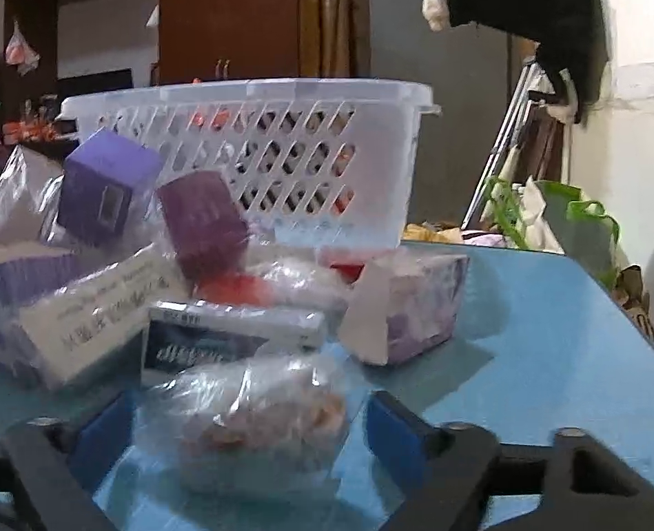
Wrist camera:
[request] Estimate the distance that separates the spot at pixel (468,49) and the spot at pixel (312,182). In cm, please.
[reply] Approx. 257.8 centimeters.
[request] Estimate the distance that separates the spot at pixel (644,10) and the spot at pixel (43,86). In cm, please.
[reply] Approx. 339.4 centimeters.
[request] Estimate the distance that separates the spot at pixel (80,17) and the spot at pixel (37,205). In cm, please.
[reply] Approx. 349.9 centimeters.
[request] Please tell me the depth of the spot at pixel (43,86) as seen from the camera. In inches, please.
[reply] Approx. 116.1 inches.
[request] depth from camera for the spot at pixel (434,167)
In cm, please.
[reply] Approx. 271.8 centimeters.
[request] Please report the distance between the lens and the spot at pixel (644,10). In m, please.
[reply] Approx. 0.863 meters.
